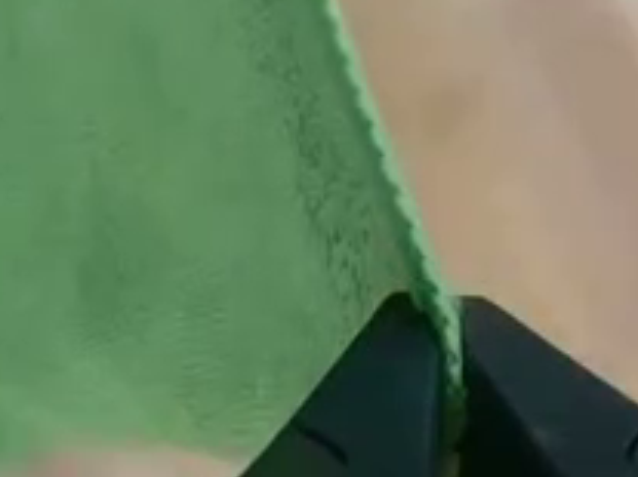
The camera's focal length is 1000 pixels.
Operator: camera to point [124, 346] distance pls
In cm, please. Just the number.
Robot: 27.3
Operator: Is point [115, 293] located more distant from the camera compared to point [383, 312]?
Robot: yes
Operator: How far are point [596, 109] and point [115, 293] from each other in cm? Just the number.
Robot: 13.6
Operator: I'd like the distance from the camera to point [596, 109]. In cm, please. Just the number.
Robot: 25.8
Operator: Please verify whether the lens is less than 12 cm from point [516, 463].
Robot: yes
Operator: Say whether point [553, 247] is located less than 10 cm from the camera that shot this.
Robot: no
Operator: Is point [389, 72] less than 60 cm out from the lens?
Robot: yes
